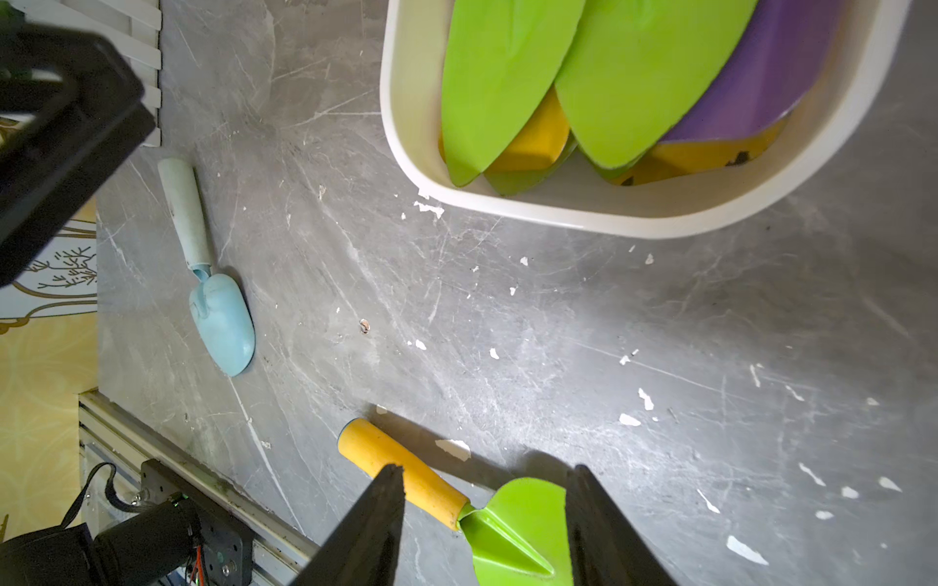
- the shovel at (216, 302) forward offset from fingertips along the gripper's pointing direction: 199 millimetres
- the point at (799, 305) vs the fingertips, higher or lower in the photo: higher
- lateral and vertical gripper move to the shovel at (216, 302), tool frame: 238 millimetres left / 50 millimetres down
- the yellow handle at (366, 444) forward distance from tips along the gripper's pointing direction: 92 millimetres
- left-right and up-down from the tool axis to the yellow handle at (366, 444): 76 millimetres left / 94 millimetres down
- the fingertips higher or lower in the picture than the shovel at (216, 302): lower
